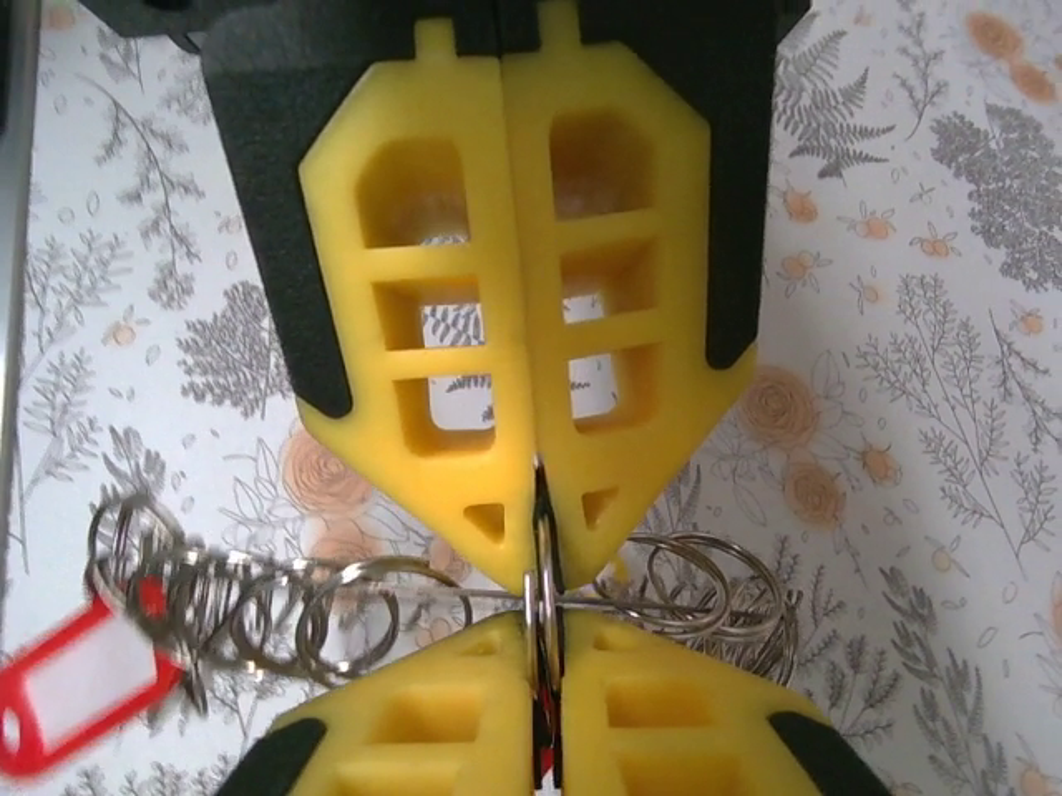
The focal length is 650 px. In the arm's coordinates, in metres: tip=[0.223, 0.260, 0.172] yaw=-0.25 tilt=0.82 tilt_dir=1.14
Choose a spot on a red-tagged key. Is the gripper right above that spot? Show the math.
Red-tagged key: pixel (93, 672)
Where the gripper would land: (459, 647)
Gap right in the image ≈ -0.123 m
Gap up in the image ≈ -0.006 m
Image right, in the arm's axes = (cos(yaw), sin(yaw)) = (cos(-0.25), sin(-0.25)) = (0.969, -0.247)
Image up, in the arm's axes = (-sin(yaw), cos(yaw)) = (0.247, 0.969)
Move = gap right × image right + gap up × image up = -0.123 × (0.969, -0.247) + (-0.006) × (0.247, 0.969) = (-0.121, 0.025) m
Target = tip + move = (0.223, 0.260) + (-0.121, 0.025) = (0.102, 0.285) m
Distance to move = √((-0.121)² + 0.025²) = 0.124 m
Lined up (within 0.02 m)? 0.124 ≥ 0.02, so no
